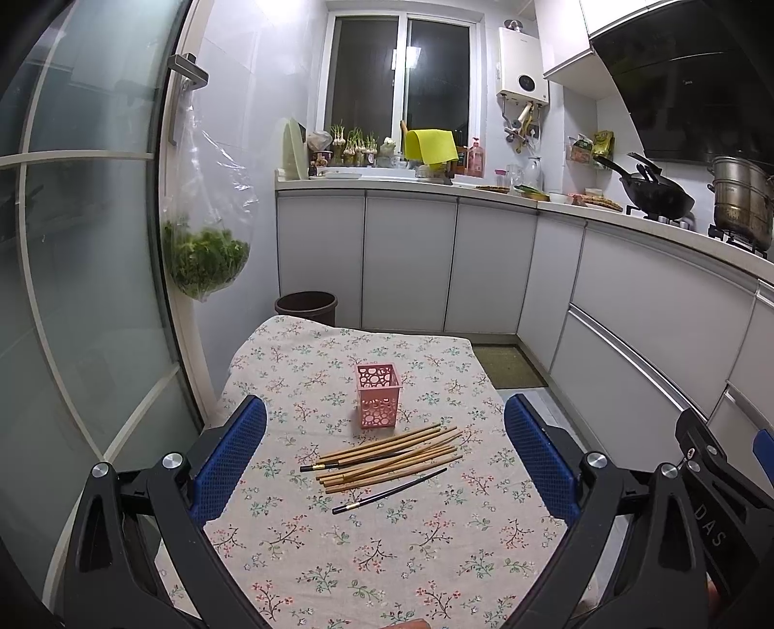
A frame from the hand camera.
Question: How long would the pink perforated plastic holder be if I held it up to a ruler?
Answer: 12.4 cm

Question: teleop here, will the pink perforated plastic holder fit between the pads at 13 cm open? Return a boolean.
Answer: True

Question: Guess how far the pink perforated plastic holder is from the lens.
Answer: 52.7 cm

Question: Please compute the straight-line distance between the black chopstick at pixel x=391, y=492 and the pink perforated plastic holder at pixel x=385, y=409.
Answer: 16.0 cm

Question: From the camera, how far is the black chopstick at pixel x=391, y=492?
Answer: 40.2 cm

